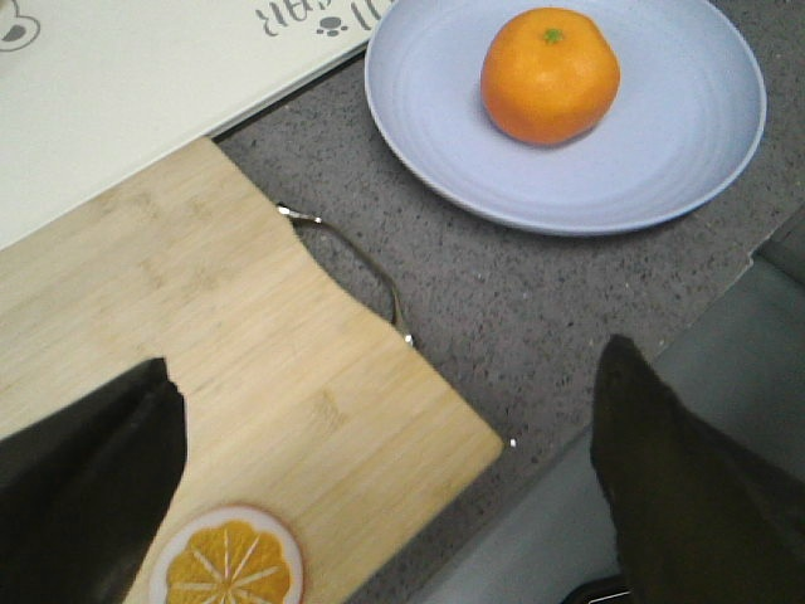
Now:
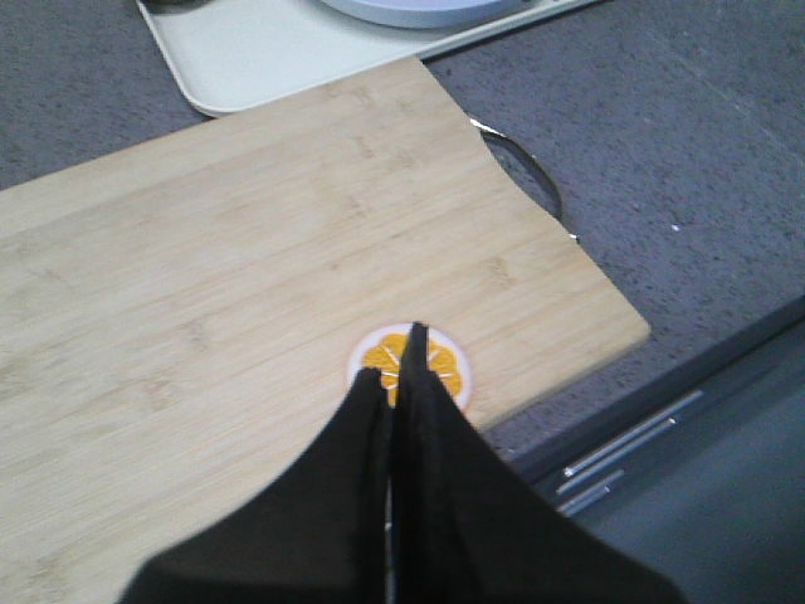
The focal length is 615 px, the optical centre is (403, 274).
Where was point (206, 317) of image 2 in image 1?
out of view
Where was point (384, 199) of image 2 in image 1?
[182, 339]
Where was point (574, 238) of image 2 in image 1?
[410, 341]
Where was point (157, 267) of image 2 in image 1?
out of view
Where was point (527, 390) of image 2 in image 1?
[371, 565]
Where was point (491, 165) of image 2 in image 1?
[308, 267]
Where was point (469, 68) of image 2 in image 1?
[278, 134]
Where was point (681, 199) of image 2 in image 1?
[526, 257]
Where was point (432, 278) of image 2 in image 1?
[247, 436]
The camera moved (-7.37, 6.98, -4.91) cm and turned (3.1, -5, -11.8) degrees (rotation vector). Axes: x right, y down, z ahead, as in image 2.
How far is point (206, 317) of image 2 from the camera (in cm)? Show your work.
In image 1: out of view, so can't triangulate
Estimated depth ~ 30.5 cm
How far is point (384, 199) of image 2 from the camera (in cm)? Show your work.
In image 1: (182, 339)
Lens distortion: small
Corrected for the turn = (182, 339) rotated by (-3.1, 5, 11.8) degrees = (228, 330)
Parallax in x = 228 - 384 = -156 px
Pixels from centre = 228 - 403 = -175 px
Depth = (focal length * move right - pixels from centre * move ahead) / parallax = (615 * (-7.37) - (-175) * (-4.91)) / (-156) = (-4532.55 - 859.25) / (-156) = -5391.8 / (-156) = 34.6 cm
